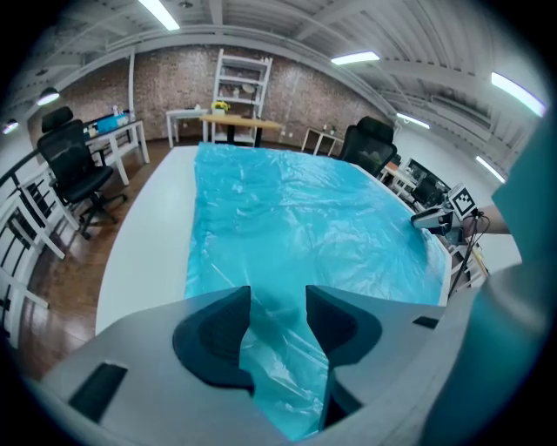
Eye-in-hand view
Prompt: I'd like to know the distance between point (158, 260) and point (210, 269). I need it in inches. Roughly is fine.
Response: Approx. 2 inches

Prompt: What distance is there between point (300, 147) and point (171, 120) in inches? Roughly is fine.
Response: Approx. 145 inches

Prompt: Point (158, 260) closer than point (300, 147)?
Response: Yes

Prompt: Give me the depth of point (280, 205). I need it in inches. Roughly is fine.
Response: Approx. 8 inches

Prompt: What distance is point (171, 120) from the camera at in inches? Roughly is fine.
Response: Approx. 84 inches

